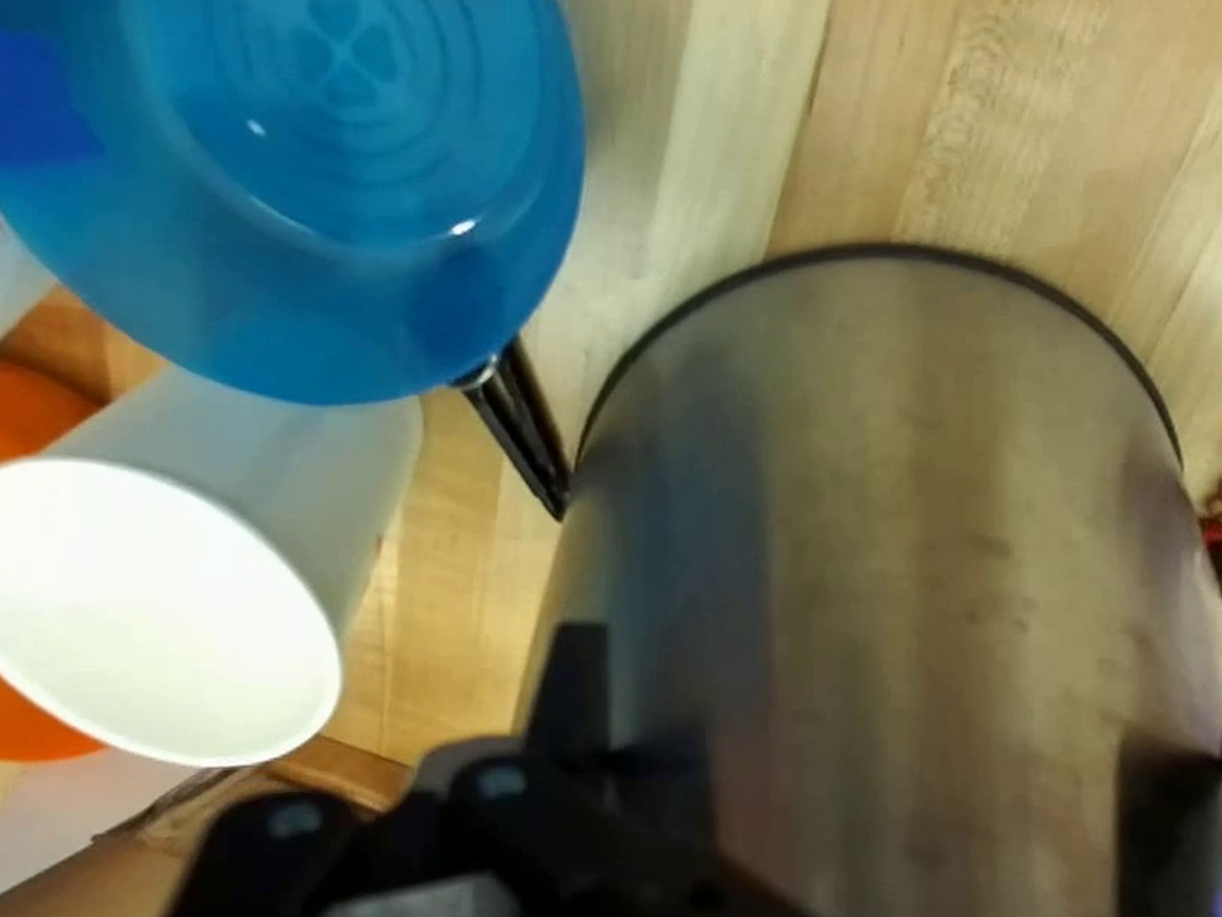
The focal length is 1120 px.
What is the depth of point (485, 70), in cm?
23.2
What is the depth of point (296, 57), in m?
0.238
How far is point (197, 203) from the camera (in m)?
0.250
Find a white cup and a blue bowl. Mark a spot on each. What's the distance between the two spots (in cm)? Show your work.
White cup: pixel (157, 554), depth ≈ 20.9 cm
Blue bowl: pixel (279, 170), depth ≈ 25.3 cm
Difference in the image plane ≈ 8.7 cm
Depth difference = 25.3 − 20.9 = 4.4 cm
Distance = √(difference in the image plane² + depth difference²) = √(8.7² + 4.4²) = 9.7 cm
